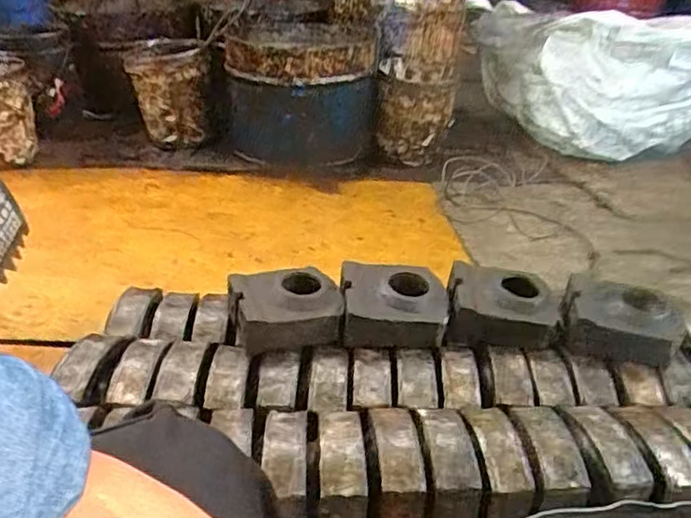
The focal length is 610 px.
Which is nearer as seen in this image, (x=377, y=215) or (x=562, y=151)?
(x=377, y=215)

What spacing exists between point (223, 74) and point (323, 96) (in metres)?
0.372

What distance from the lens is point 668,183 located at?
7.824 feet

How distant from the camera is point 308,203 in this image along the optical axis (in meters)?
2.073

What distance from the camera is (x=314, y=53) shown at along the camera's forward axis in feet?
6.975

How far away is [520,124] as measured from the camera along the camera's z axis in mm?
2716

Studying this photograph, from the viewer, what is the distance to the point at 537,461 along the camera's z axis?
86.0 centimetres

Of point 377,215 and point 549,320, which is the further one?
point 377,215

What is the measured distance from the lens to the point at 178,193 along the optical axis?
2189 mm

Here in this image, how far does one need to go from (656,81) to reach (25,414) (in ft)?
8.381

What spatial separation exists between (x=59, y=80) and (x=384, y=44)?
1.332 m

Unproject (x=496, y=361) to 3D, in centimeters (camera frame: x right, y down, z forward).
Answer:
(26.1, 17.7, 105.8)

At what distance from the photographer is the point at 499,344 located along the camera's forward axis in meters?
1.110

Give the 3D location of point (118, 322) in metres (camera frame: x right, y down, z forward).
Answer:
(-0.427, 0.120, 1.153)

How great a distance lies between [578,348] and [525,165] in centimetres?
170.4

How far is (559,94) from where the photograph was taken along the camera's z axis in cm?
245.0

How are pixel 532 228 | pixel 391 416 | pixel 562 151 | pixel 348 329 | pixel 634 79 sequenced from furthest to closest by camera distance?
1. pixel 562 151
2. pixel 634 79
3. pixel 532 228
4. pixel 348 329
5. pixel 391 416

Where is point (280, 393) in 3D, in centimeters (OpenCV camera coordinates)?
(-10.5, 21.9, 99.5)

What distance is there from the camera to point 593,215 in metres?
2.105

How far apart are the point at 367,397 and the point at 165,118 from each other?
6.114 ft

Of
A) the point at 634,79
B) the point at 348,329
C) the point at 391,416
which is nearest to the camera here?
the point at 391,416

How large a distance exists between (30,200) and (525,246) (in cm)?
161.6

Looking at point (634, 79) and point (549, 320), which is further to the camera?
point (634, 79)
